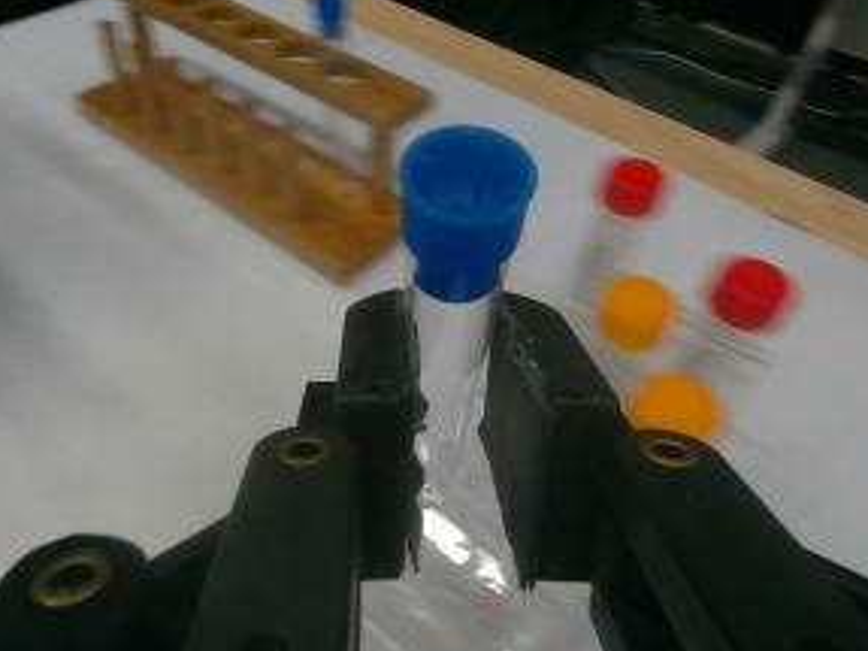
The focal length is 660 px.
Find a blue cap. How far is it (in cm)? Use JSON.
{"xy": [467, 165], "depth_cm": 6.8}
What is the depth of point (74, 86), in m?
0.466
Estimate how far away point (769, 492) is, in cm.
27.6
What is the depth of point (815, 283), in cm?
36.5
